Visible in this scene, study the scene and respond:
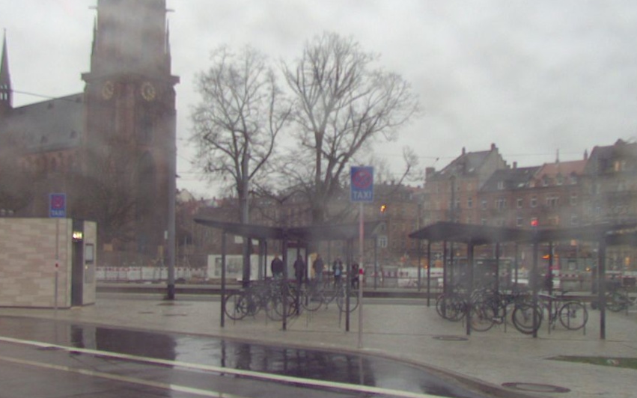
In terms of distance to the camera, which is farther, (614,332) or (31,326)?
(31,326)

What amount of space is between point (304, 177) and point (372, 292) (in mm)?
25080

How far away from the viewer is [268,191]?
74437 millimetres

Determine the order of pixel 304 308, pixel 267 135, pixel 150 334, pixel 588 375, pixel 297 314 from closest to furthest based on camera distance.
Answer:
pixel 588 375 < pixel 150 334 < pixel 297 314 < pixel 304 308 < pixel 267 135

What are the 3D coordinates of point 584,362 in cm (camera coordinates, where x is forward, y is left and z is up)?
(1343, -467, -281)

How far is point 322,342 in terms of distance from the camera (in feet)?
48.0

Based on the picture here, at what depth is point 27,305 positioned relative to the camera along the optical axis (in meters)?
22.6

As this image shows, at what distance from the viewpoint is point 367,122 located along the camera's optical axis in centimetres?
6318

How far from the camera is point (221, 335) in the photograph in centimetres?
1555

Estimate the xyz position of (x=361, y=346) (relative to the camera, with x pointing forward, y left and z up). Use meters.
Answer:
(13.81, -0.78, -2.66)

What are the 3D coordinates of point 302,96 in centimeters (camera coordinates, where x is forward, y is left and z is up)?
(6494, 146, 861)

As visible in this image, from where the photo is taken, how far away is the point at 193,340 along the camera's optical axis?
14.9 meters

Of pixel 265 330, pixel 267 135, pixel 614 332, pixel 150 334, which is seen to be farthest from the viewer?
pixel 267 135

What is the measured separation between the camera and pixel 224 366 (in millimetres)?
17449

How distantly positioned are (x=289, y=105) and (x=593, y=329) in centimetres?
4970

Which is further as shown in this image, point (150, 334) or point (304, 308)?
point (304, 308)

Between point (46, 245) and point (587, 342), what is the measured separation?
51.5 ft

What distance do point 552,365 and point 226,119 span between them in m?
55.7

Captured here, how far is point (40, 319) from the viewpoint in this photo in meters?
22.6

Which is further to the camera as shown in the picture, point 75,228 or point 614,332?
point 75,228

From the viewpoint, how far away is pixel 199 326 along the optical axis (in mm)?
18356

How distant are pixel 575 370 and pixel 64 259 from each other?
16284 mm

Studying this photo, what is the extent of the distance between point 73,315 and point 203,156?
135 ft
